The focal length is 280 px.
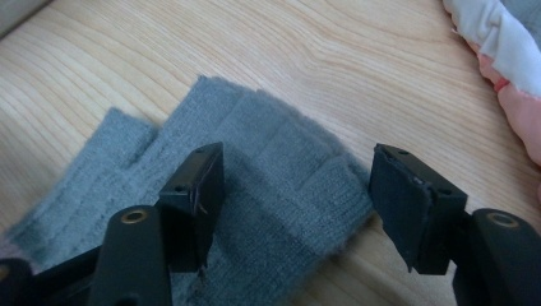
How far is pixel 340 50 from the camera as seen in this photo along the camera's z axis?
143 mm

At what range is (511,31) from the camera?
102 mm

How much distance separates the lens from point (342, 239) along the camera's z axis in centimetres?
9.9

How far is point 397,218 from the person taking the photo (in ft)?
0.26

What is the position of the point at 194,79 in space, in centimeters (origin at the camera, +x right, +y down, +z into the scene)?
(-4.0, -3.9, 14.9)

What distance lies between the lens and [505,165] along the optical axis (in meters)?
0.11

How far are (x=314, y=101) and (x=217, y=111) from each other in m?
0.05

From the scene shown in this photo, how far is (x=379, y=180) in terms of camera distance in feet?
0.28

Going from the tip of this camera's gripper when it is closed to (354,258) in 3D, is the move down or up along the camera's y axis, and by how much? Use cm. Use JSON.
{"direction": "down", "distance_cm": 3.3}

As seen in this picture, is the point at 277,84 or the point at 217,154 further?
the point at 277,84

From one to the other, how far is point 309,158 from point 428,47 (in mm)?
92

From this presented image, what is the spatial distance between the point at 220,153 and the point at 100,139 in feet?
0.22

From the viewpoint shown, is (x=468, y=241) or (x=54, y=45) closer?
(x=468, y=241)

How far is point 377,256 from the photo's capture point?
10.3 centimetres

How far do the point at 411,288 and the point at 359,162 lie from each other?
4.8cm

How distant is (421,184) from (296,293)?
0.05 m

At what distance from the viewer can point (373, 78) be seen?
13.3 cm

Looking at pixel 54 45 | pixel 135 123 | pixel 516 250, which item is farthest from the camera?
pixel 54 45

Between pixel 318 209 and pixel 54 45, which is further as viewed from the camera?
pixel 54 45

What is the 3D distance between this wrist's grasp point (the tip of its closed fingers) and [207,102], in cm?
4.5

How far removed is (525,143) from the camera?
0.10 meters

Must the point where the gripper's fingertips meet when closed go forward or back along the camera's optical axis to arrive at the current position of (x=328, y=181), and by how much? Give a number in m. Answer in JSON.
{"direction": "back", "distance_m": 0.018}

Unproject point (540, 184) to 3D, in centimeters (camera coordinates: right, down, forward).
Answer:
(10.2, 1.2, 10.4)

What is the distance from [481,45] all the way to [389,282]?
0.350 feet

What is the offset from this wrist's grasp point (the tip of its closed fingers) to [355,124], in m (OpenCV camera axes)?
(0.030, -0.019, 0.013)

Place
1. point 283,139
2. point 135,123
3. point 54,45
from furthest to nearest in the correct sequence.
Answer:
point 54,45
point 135,123
point 283,139

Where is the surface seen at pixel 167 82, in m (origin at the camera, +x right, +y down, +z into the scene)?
(-0.056, -0.038, 0.151)
